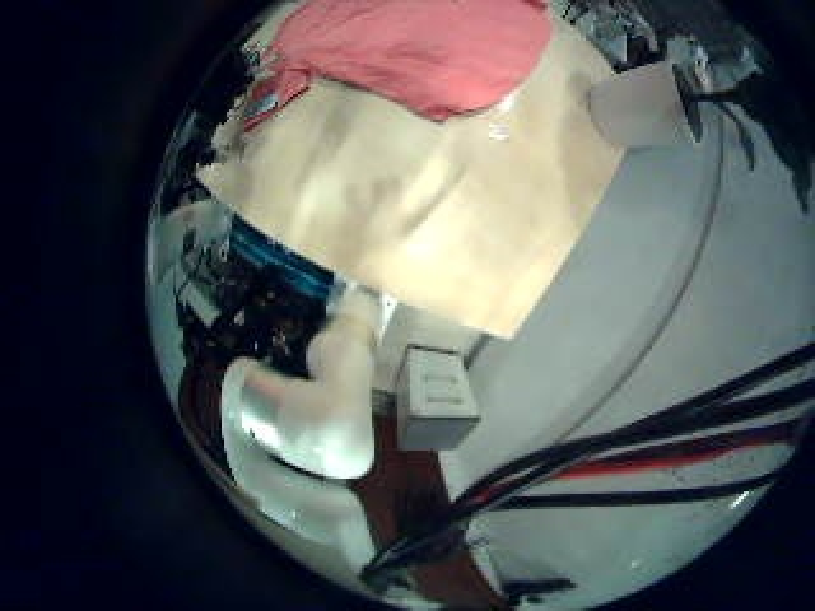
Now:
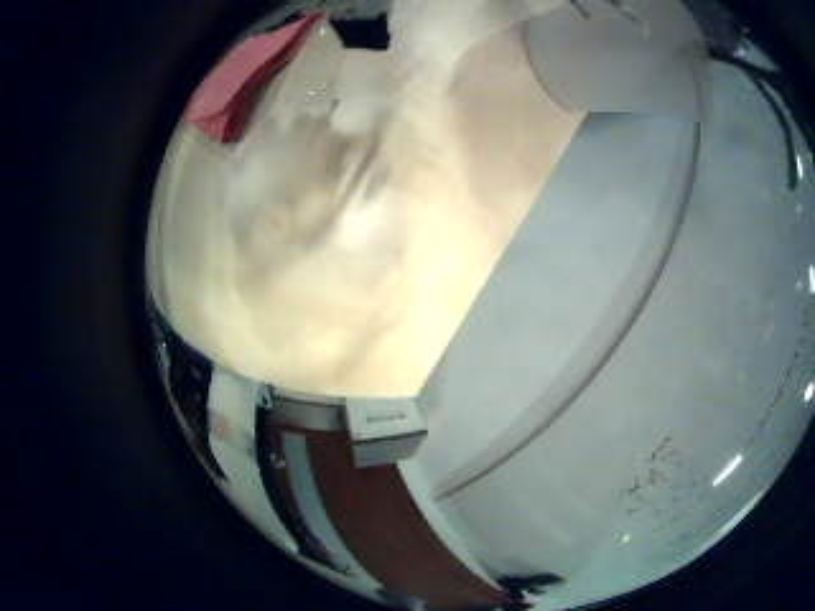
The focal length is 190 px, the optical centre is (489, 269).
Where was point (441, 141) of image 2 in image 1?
[555, 168]
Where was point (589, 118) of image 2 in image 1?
[634, 144]
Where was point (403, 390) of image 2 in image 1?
[504, 330]
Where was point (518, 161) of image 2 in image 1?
[590, 180]
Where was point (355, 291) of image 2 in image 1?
[505, 240]
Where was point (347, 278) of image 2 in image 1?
[504, 231]
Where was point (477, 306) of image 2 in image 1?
[542, 303]
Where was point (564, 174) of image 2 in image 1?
[616, 192]
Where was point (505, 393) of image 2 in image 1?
[562, 379]
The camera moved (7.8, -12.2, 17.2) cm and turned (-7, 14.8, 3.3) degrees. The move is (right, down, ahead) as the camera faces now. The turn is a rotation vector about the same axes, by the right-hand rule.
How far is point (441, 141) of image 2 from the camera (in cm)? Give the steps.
Match in image 1: (555, 168)
Lens distortion: too large to triangulate
Depth ≈ 16.3 cm
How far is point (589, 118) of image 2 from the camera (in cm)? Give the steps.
Match in image 1: (634, 144)
Lens distortion: too large to triangulate
Depth ≈ 70.2 cm
